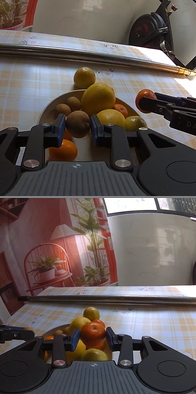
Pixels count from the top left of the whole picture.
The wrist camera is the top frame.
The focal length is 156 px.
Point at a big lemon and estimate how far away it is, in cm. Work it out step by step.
Location: (98, 98)
Opposite edges: (81, 104), (114, 91)
Span in the image = sqrt((114 - 81)^2 + (104 - 91)^2) = 35 px
Real span ≈ 6.0 cm
Distance = focal length * real span / span in the image = 156 * 6.0 / 35 = 26.7 cm
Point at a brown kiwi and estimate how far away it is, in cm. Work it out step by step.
Location: (77, 124)
Opposite edges: (77, 110), (77, 138)
Span in the image = 138 - 110 = 28 px
Real span ≈ 2.7 cm
Distance = focal length * real span / span in the image = 156 * 2.7 / 28 = 15.0 cm
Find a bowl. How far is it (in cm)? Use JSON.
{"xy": [48, 109], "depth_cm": 24.2}
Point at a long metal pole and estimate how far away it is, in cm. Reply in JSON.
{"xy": [38, 51], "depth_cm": 36.6}
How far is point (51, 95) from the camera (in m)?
0.30
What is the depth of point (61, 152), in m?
0.18
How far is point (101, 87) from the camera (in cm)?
25.5
